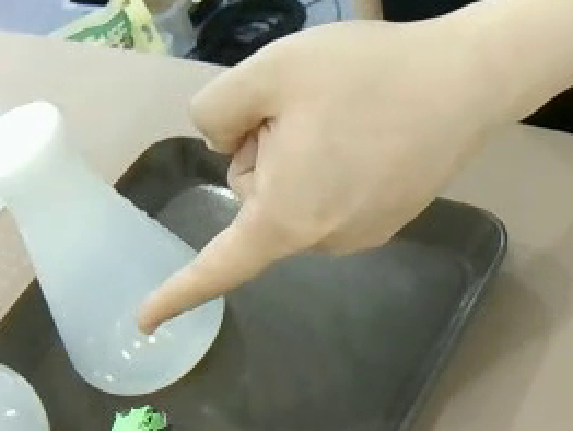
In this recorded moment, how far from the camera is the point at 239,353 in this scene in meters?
0.47

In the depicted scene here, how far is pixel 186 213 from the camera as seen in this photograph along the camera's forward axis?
56.3 cm

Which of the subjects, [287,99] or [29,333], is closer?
[287,99]

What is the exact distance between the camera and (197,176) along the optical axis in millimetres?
577

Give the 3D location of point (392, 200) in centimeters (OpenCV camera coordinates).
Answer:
(3.9, -0.6, 29.2)

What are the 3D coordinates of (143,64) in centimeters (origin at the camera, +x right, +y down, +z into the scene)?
(-13.4, -13.9, 72.1)

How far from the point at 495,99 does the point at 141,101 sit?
45.0 centimetres

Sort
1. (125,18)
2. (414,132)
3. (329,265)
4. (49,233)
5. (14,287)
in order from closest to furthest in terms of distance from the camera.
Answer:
(414,132) < (49,233) < (329,265) < (14,287) < (125,18)

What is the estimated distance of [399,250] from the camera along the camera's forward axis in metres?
0.48

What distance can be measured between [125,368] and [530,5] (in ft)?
0.98

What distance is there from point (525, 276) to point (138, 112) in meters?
0.37

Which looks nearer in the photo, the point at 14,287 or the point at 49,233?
the point at 49,233

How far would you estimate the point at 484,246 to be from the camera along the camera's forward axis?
449 mm

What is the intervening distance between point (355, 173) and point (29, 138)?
0.555 feet

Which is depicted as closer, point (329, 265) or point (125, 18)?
point (329, 265)

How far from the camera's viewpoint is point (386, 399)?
42.0cm

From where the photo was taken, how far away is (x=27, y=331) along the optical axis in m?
0.52

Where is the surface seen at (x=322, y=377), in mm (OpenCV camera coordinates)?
(19, 91, 441)

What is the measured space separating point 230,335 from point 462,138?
239mm

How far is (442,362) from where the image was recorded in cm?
40.0

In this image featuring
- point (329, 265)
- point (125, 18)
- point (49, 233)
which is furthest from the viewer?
point (125, 18)

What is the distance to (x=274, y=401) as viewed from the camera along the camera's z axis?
44.1 centimetres

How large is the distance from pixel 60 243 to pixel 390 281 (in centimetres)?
19.5
